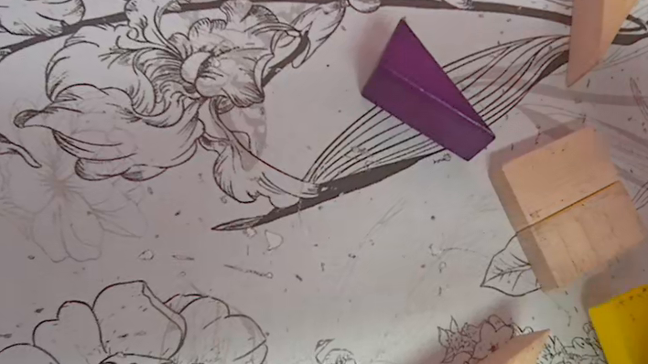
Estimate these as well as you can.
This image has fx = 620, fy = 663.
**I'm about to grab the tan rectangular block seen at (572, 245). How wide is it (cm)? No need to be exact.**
3 cm.

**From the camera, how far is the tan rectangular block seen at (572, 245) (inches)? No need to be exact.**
11 in.

